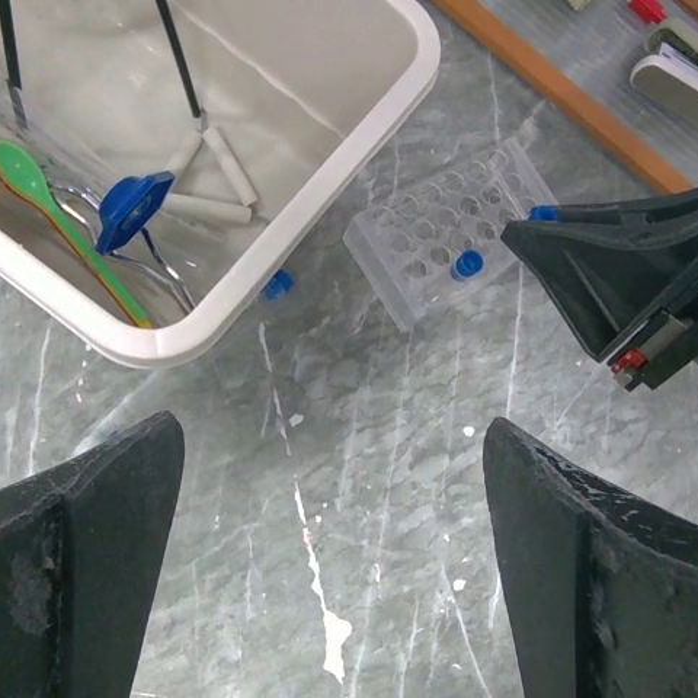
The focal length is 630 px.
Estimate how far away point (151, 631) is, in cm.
33.9
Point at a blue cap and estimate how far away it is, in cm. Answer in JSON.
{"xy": [134, 199], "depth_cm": 32.0}
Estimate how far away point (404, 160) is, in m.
0.44
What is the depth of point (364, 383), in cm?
39.8
